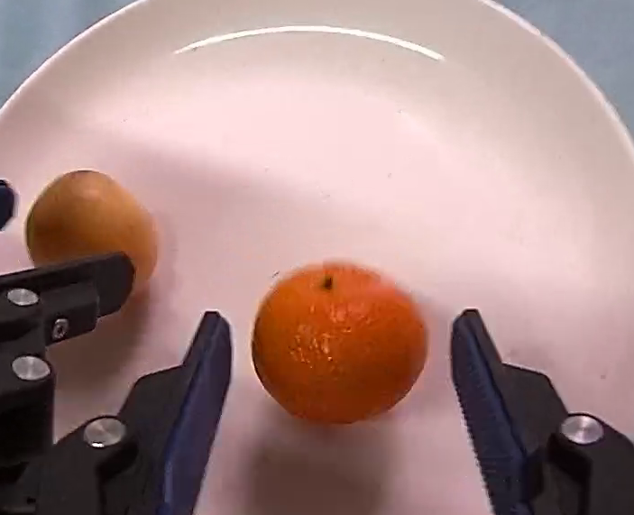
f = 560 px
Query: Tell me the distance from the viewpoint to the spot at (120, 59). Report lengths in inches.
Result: 8.6 inches
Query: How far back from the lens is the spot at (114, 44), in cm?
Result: 21.6 centimeters
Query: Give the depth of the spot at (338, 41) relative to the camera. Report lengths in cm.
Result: 21.3 centimeters
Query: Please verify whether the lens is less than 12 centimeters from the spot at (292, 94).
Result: no
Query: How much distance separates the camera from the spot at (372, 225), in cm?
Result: 18.9 centimeters
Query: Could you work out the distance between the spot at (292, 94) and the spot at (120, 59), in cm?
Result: 7.8 centimeters
